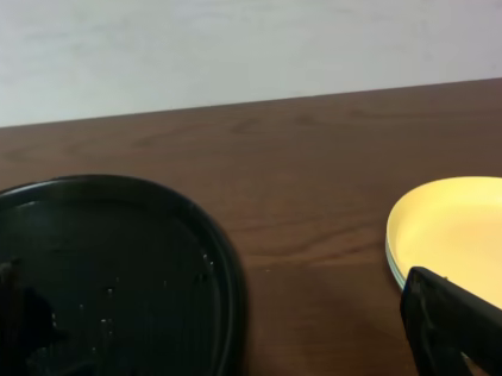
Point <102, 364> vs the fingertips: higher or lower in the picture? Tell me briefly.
In the picture, point <102, 364> appears lower than the fingertips.
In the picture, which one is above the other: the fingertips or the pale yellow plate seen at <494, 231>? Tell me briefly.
In the picture, the pale yellow plate seen at <494, 231> is above the fingertips.
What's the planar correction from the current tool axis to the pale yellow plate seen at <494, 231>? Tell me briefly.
You'd move 23.0 centimetres to the right and 10.9 centimetres down.
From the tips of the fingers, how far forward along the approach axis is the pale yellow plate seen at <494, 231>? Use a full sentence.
Ignoring sideways offset, the pale yellow plate seen at <494, 231> is ahead of the fingertips along the tool axis by 18.6 centimetres.
